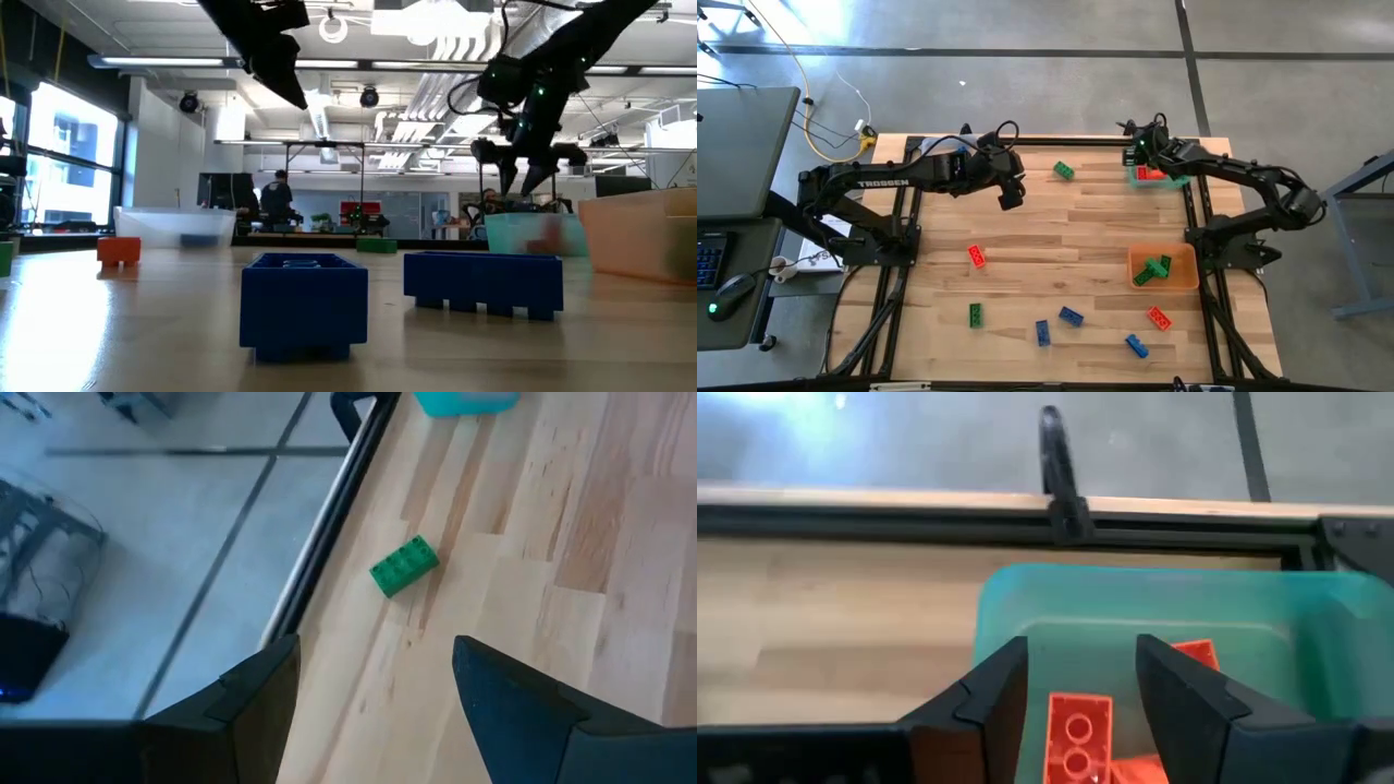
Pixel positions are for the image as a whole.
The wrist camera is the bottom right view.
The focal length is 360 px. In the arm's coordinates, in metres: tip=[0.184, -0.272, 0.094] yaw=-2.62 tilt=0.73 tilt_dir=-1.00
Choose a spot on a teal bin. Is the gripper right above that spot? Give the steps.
Teal bin: pixel (1023, 610)
Where the gripper would land: (1077, 686)
Gap right in the image ≈ -0.032 m
Gap up in the image ≈ 0.045 m
Image right, in the arm's axes = (cos(yaw), sin(yaw)) = (cos(-2.62), sin(-2.62)) = (-0.867, -0.498)
Image up, in the arm's axes = (-sin(yaw), cos(yaw)) = (0.498, -0.867)
Move = gap right × image right + gap up × image up = -0.032 × (-0.867, -0.498) + 0.045 × (0.498, -0.867) = (0.050, -0.023) m
Target = tip + move = (0.184, -0.272) + (0.050, -0.023) = (0.234, -0.295) m
Distance to move = √(0.050² + (-0.023)²) = 0.055 m
Lined up (within 0.02 m)? 0.055 ≥ 0.02, so no
